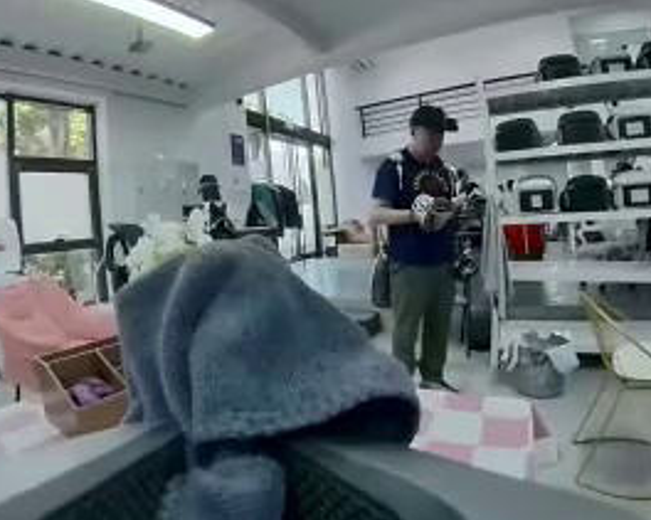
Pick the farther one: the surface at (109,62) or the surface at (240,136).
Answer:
the surface at (240,136)
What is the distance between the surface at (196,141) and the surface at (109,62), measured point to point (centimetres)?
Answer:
149 centimeters
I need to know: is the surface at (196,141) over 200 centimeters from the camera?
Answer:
yes
